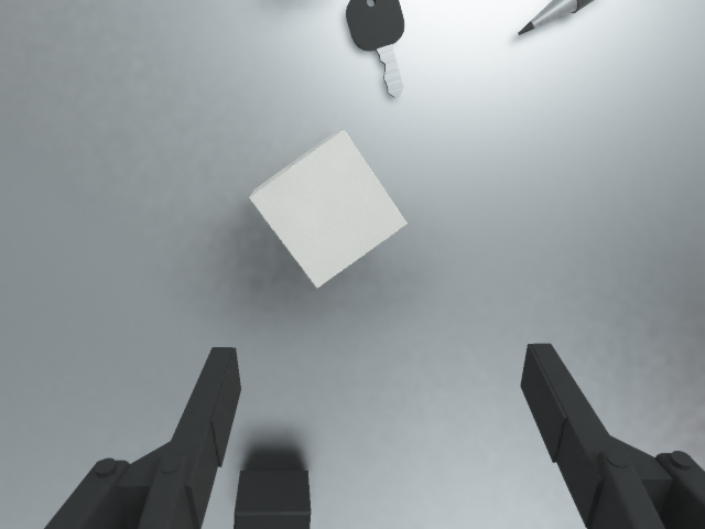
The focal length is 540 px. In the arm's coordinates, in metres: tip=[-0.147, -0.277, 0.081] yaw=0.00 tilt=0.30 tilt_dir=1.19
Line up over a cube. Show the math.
Cube: at (327, 207)
Spot straight below the gripper: (348, 292)
Error right in the image ≈ -0.012 m
Error up in the image ≈ 0.047 m
Image right, in the arm's axes = (cos(yaw), sin(yaw)) = (cos(0.00), sin(0.00)) = (1.000, 0.000)
Image up, in the arm's axes = (-sin(yaw), cos(yaw)) = (0.000, 1.000)
Move = error right * image right + error up * image up = -0.012 * (1.000, 0.000) + 0.047 * (0.000, 1.000) = (-0.012, 0.047) m
New position = tip + move = (-0.147, -0.277) + (-0.012, 0.047) = (-0.159, -0.230) m
Distance to move = sqrt((-0.012)^2 + 0.047^2) = 0.049 m
Lined up before moving (within 0.02 m)? 0.049 >= 0.02, so no
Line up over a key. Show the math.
Key: at (379, 34)
Spot straight below the gripper: (348, 292)
Error right in the image ≈ 0.015 m
Error up in the image ≈ 0.119 m
Image right, in the arm's axes = (cos(yaw), sin(yaw)) = (cos(0.00), sin(0.00)) = (1.000, 0.000)
Image up, in the arm's axes = (-sin(yaw), cos(yaw)) = (0.000, 1.000)
Move = error right * image right + error up * image up = 0.015 * (1.000, 0.000) + 0.119 * (0.000, 1.000) = (0.015, 0.119) m
New position = tip + move = (-0.147, -0.277) + (0.015, 0.119) = (-0.132, -0.158) m
Distance to move = sqrt(0.015^2 + 0.119^2) = 0.120 m
Lined up before moving (within 0.02 m)? 0.120 >= 0.02, so no
